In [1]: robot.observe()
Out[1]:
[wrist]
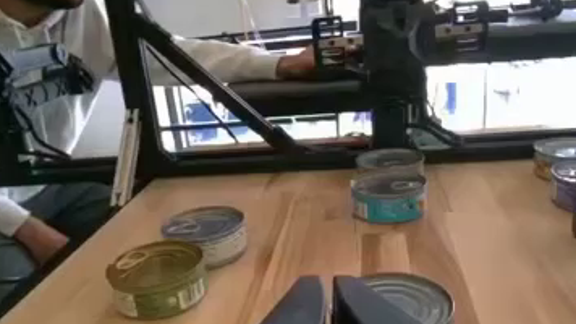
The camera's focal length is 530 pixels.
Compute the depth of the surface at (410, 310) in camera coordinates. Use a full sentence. From where the picture was taken, the surface at (410, 310) is about 40.3 centimeters away.
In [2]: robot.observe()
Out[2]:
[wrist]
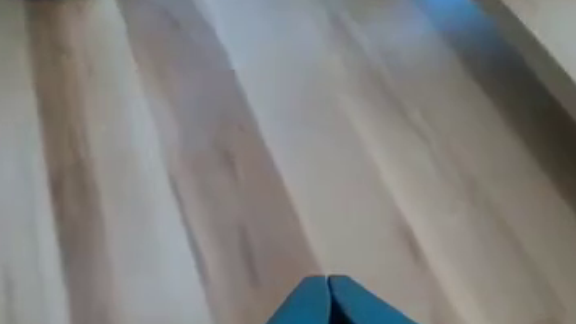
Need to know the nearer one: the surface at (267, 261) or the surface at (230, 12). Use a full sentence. The nearer to the camera, of the surface at (267, 261) and the surface at (230, 12), is the surface at (267, 261).
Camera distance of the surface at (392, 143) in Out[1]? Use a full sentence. Along the camera's viewing axis, the surface at (392, 143) in Out[1] is 74.3 centimeters out.
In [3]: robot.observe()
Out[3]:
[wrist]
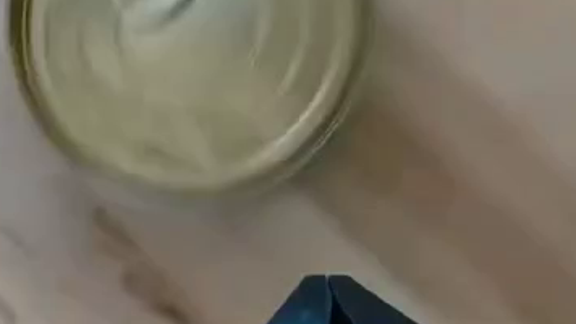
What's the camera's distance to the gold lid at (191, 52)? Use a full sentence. The gold lid at (191, 52) is at a depth of 15.4 centimeters.
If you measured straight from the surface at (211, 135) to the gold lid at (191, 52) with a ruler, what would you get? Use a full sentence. The distance separating the surface at (211, 135) and the gold lid at (191, 52) is roughly 2.4 centimeters.
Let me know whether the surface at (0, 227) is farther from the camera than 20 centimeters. No.
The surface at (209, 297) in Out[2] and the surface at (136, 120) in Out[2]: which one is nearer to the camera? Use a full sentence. Of the surface at (209, 297) in Out[2] and the surface at (136, 120) in Out[2], the one in front from the camera's view is the surface at (209, 297) in Out[2].
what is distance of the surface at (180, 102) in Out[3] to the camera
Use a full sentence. The z-distance from the camera to the surface at (180, 102) in Out[3] is 15.4 centimeters.
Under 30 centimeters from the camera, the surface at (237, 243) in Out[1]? No.
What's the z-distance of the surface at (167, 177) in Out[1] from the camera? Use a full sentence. The surface at (167, 177) in Out[1] appears at a camera distance of 80.7 centimeters.
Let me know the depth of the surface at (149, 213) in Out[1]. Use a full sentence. The camera depth at the surface at (149, 213) in Out[1] is 67.3 centimeters.
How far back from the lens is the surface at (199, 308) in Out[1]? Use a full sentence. The range from the camera to the surface at (199, 308) in Out[1] is 44.0 centimeters.
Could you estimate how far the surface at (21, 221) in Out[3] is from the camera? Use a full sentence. Along the camera's viewing axis, the surface at (21, 221) in Out[3] is 15.9 centimeters out.
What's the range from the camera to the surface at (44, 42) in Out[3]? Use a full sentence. The depth of the surface at (44, 42) in Out[3] is 15.4 centimeters.
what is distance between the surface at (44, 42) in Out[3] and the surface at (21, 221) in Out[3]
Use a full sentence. The segment joining the surface at (44, 42) in Out[3] and the surface at (21, 221) in Out[3] has a length of 5.4 centimeters.
